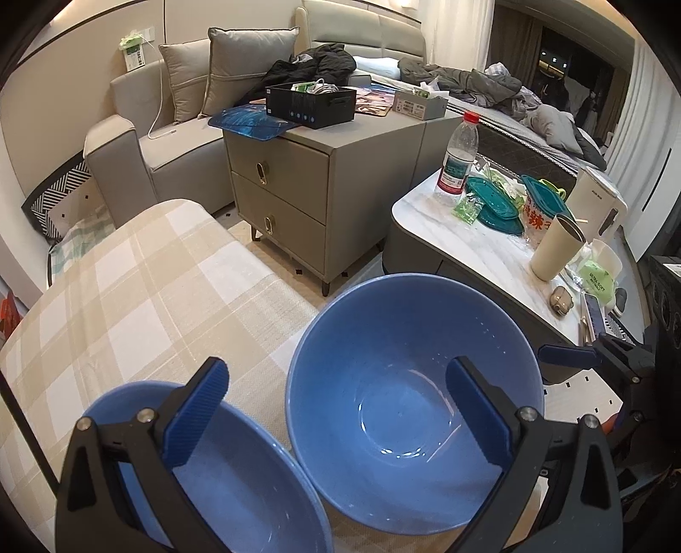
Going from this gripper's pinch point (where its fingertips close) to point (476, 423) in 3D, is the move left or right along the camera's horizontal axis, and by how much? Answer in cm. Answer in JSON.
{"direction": "right", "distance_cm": 5.2}

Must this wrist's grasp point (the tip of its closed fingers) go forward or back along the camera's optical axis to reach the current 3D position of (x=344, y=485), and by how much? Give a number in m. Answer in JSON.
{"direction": "back", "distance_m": 0.022}

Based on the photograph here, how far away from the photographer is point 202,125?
33.53 inches

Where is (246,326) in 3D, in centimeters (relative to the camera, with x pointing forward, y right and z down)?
(24.1, -8.9, 4.2)

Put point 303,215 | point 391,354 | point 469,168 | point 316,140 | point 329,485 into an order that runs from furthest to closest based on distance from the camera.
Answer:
1. point 303,215
2. point 469,168
3. point 316,140
4. point 391,354
5. point 329,485

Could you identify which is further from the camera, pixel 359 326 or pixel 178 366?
pixel 178 366

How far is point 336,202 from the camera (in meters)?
0.500

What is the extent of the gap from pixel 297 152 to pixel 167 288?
351 millimetres

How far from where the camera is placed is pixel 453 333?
188 mm

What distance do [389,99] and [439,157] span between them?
26.4 cm

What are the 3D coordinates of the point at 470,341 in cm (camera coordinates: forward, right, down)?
(18.2, 10.3, 4.6)

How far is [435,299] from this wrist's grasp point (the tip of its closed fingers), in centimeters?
9.4

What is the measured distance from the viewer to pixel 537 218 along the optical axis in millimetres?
499

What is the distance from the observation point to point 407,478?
13.8 centimetres

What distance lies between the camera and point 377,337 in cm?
19.1

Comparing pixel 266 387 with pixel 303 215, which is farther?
pixel 303 215

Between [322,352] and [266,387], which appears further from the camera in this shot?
[266,387]

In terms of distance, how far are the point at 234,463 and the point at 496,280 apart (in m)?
0.477

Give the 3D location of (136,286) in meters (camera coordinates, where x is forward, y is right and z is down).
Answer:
(0.257, -0.255, 0.004)

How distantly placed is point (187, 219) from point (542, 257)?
650 millimetres

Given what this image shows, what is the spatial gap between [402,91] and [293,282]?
66.8cm

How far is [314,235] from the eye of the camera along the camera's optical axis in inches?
23.76

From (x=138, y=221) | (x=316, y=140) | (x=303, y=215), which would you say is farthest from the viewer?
(x=303, y=215)

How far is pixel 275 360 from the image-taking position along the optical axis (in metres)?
0.223

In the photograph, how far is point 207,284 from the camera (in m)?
0.268

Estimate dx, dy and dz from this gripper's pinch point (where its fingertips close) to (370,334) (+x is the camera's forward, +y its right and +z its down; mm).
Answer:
(56, 23, 3)

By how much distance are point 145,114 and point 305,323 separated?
140.6 centimetres
